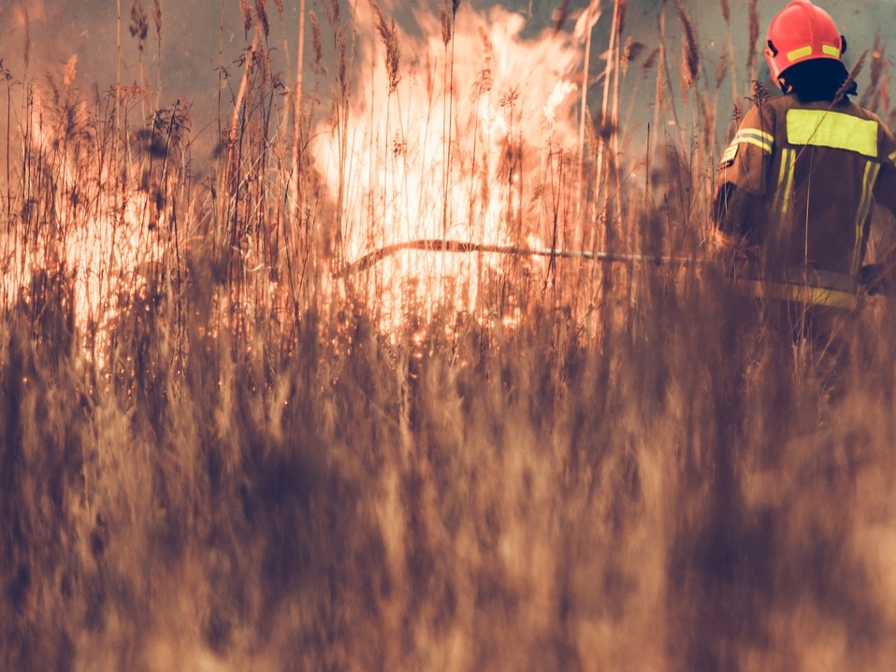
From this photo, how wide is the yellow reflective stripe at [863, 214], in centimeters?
~5 centimeters
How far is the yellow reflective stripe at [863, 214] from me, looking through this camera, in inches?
~175 inches
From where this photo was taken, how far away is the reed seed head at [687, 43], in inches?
~181 inches
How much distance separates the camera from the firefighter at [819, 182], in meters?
~4.40 meters
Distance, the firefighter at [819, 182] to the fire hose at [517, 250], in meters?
~0.95 meters
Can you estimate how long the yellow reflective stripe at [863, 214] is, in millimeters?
~355 millimeters
